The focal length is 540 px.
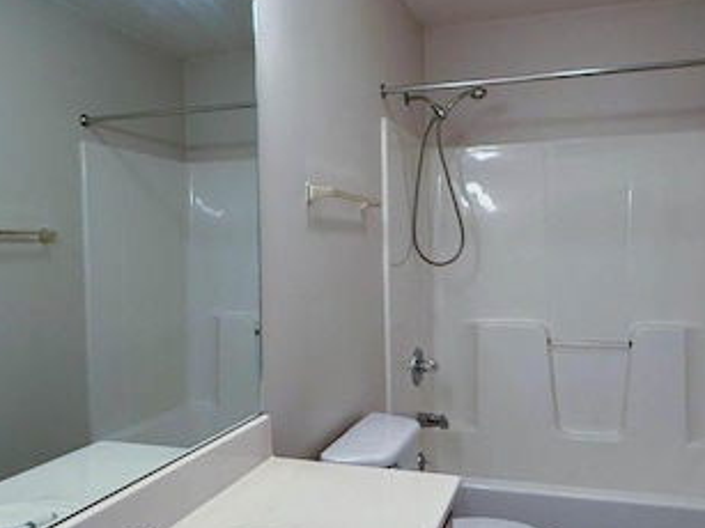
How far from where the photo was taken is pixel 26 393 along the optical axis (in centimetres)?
89

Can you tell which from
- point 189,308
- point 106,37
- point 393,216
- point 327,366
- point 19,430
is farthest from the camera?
point 393,216

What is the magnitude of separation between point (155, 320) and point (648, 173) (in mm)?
2397

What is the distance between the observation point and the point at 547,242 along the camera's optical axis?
2733 mm

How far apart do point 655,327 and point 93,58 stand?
8.37 ft

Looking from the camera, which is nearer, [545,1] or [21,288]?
[21,288]

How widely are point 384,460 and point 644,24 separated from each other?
2421 mm

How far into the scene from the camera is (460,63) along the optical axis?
288 centimetres

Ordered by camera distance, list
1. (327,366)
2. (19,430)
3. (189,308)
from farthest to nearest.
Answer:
(327,366)
(189,308)
(19,430)

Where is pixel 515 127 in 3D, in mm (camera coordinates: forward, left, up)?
(2783, -875, 716)

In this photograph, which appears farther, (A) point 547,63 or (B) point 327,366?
(A) point 547,63

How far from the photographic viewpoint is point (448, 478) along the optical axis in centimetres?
115

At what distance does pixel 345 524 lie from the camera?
3.26 feet

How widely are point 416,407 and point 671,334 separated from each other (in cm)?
129

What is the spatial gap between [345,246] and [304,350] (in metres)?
0.45

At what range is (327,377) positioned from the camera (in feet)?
5.68

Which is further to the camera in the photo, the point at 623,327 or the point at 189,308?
the point at 623,327

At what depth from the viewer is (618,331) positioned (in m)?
2.61

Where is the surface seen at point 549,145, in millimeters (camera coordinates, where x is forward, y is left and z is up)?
(2708, -1033, 607)

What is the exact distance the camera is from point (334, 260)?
1.80m

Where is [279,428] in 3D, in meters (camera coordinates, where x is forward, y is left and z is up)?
(1.45, 0.18, -0.43)

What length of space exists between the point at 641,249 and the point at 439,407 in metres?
1.33

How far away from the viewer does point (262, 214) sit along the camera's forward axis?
4.59 feet
